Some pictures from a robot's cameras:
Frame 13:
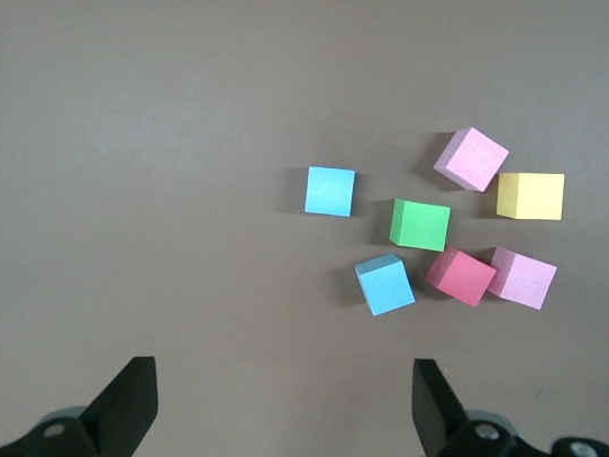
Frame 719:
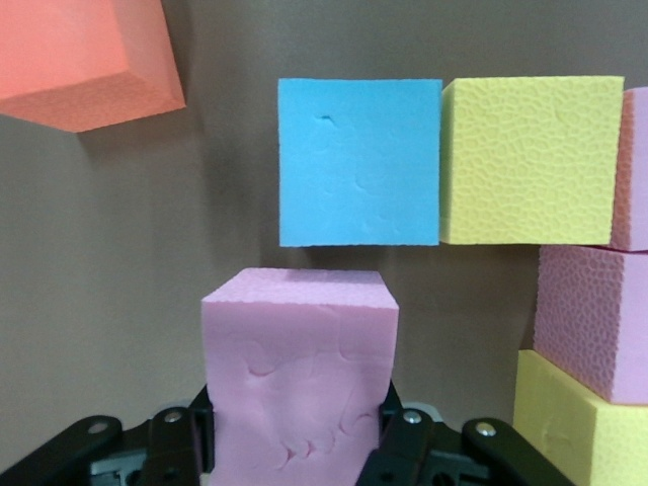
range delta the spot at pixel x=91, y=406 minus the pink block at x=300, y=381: 93 mm
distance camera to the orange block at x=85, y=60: 137 mm
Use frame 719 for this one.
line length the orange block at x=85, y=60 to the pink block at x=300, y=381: 133 mm
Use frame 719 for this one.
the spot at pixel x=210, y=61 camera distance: 192 mm
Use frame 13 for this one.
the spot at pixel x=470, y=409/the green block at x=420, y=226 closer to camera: The green block at x=420, y=226
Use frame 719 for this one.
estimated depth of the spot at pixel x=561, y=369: 184 mm
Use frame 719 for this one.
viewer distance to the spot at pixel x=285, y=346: 119 mm
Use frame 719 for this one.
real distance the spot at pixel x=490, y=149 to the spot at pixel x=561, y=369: 116 mm
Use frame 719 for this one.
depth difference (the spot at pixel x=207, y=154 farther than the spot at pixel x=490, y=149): 60 mm
